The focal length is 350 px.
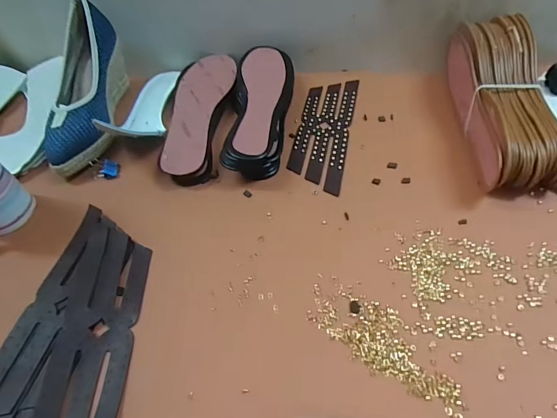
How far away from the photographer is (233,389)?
0.953ft

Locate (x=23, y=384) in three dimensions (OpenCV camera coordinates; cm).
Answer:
(-21.7, 15.0, 29.8)

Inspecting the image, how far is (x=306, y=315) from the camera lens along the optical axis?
325 mm

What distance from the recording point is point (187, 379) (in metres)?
0.298

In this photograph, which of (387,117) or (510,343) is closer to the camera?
(510,343)

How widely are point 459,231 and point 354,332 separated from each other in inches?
6.26

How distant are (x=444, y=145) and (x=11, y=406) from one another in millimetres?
521

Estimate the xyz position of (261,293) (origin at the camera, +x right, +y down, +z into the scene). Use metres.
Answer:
(-0.017, 0.082, 0.342)

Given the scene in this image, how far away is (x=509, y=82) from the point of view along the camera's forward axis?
0.412 meters

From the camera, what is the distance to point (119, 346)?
1.037 feet

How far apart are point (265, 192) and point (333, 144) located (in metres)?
0.112

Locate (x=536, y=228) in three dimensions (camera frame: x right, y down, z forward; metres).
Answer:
(0.266, 0.021, 0.361)

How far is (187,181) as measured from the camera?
43.6cm

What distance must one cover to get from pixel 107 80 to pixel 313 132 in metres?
0.291

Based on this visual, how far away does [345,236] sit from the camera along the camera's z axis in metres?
0.374

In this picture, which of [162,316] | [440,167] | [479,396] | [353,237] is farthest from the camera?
[440,167]

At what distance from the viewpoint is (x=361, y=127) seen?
46.9 centimetres

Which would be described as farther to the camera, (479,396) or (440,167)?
(440,167)

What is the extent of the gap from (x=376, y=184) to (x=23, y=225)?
16.26 inches

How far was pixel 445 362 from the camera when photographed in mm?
294

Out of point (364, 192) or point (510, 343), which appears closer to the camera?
point (510, 343)

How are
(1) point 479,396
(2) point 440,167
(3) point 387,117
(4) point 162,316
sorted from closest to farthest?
(1) point 479,396 → (4) point 162,316 → (2) point 440,167 → (3) point 387,117

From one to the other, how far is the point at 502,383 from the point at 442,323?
0.060 meters
